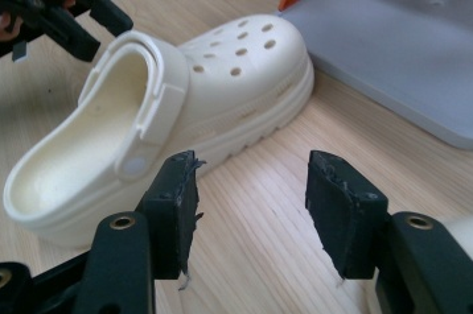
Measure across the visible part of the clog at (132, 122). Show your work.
Actual size ~ 24.3 cm
Opposite edges: (4, 201), (290, 26)
Apparent size = sqrt((290 - 4)**2 + (201 - 26)**2) = 335 px
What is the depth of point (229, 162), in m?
0.239
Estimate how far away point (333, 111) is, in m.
0.245
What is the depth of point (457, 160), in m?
0.199
